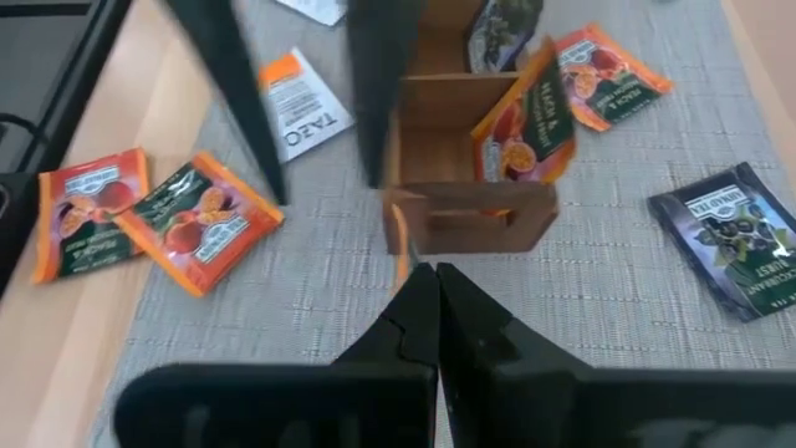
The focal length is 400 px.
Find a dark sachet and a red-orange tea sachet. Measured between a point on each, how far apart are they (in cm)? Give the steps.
Dark sachet: at (723, 215), depth ≈ 21.8 cm
Red-orange tea sachet: at (197, 223), depth ≈ 23.0 cm
Gap in the image plane ≈ 29.2 cm
Depth gap = 23.0 - 21.8 = 1.2 cm
Total distance = √(gap in the image plane² + depth gap²) = √(29.2² + 1.2²) = 29.2 cm
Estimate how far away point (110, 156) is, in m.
0.261
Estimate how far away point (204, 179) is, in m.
0.245
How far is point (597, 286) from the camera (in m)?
0.210
